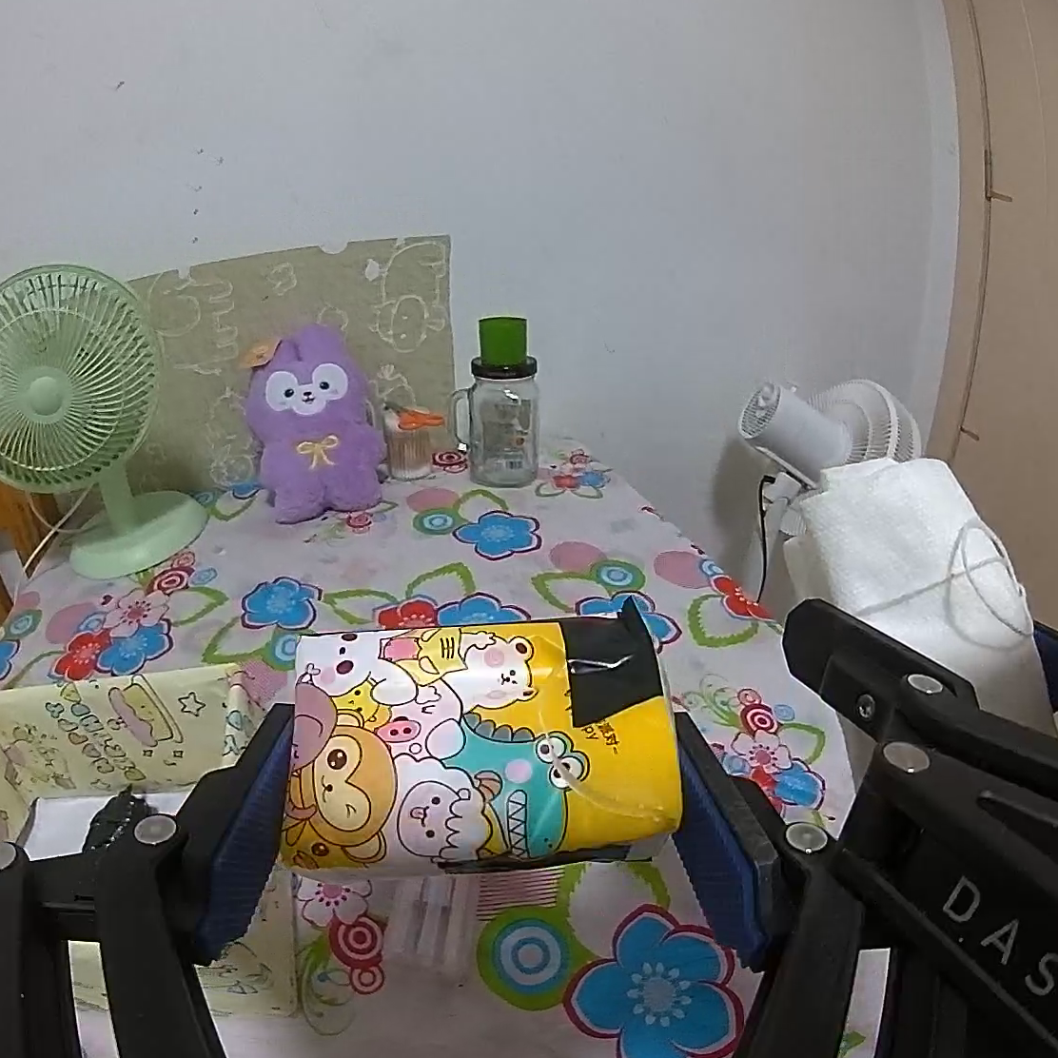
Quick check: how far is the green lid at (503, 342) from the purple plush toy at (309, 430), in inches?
~8.9 in

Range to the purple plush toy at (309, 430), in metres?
~0.592 m

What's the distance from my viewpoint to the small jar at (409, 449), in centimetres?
~67.8 cm

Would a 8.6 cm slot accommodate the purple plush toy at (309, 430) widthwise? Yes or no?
no

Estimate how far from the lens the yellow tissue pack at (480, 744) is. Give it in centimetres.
~9.9 cm

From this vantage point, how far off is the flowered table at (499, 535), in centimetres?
~57.5 cm

